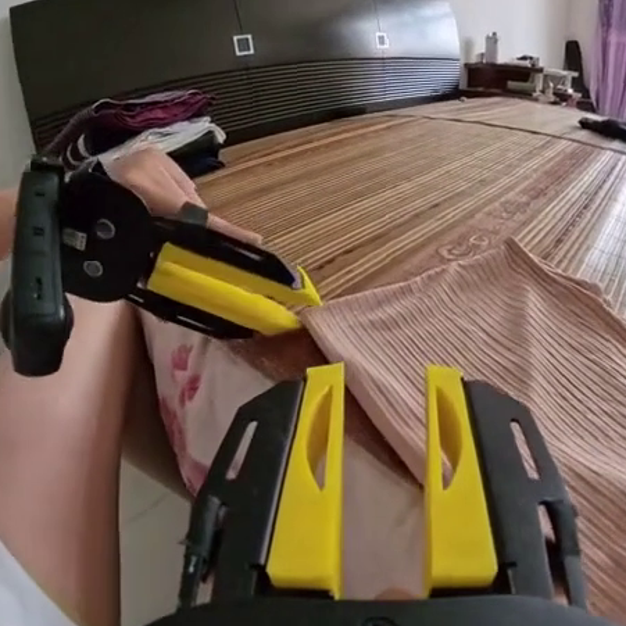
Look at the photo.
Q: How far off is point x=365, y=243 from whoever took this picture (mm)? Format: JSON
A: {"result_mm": 489}
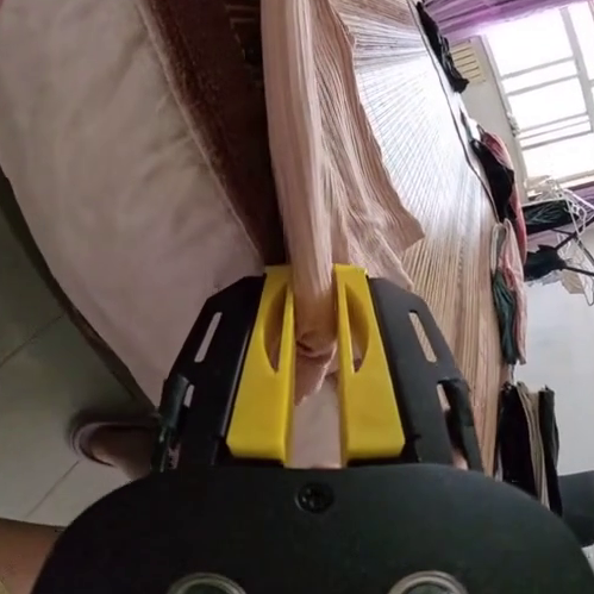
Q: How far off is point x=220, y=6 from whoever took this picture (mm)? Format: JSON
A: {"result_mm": 173}
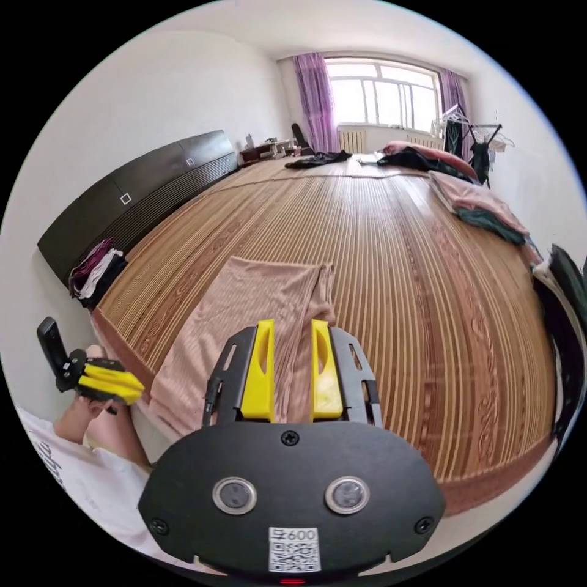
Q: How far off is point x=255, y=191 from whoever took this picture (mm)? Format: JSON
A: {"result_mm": 775}
